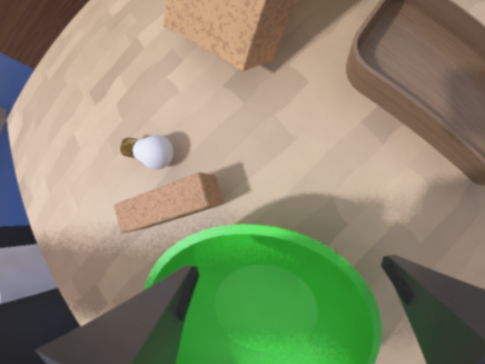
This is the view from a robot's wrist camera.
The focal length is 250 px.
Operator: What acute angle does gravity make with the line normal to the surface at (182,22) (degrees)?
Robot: Roughly 46°.
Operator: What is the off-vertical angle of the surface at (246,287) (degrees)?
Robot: Roughly 90°.
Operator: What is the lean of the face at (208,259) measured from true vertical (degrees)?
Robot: Roughly 41°.
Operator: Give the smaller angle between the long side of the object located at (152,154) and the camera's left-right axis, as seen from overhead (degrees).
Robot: Roughly 10°.
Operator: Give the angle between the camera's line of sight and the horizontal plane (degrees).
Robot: Roughly 75°.
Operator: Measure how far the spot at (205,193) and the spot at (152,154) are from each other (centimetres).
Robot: Roughly 4.5 cm.
